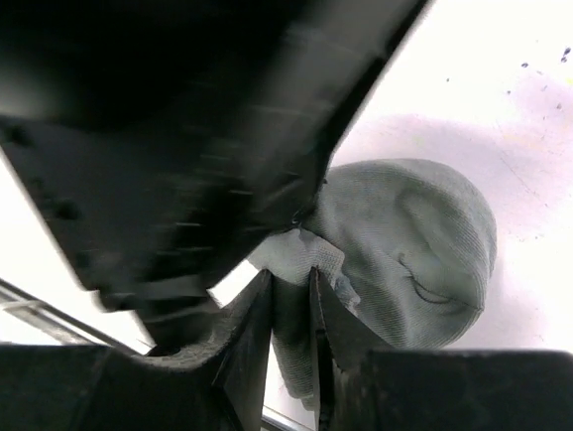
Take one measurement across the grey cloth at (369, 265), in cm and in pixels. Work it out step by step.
Actual span ≈ 8.8 cm
Edges: (274, 310), (490, 209)
Span in pixels = sqrt((490 - 274)^2 + (310 - 209)^2) = 238 px
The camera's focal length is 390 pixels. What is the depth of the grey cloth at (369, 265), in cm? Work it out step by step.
Distance = focal length * actual span / span in pixels = 390 * 8.8 / 238 = 14.4 cm
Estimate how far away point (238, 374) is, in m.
0.086
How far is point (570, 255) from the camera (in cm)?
14.9
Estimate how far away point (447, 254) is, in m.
0.141
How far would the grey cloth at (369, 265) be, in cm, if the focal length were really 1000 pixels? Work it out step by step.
Distance = focal length * actual span / span in pixels = 1000 * 8.8 / 238 = 37.0 cm
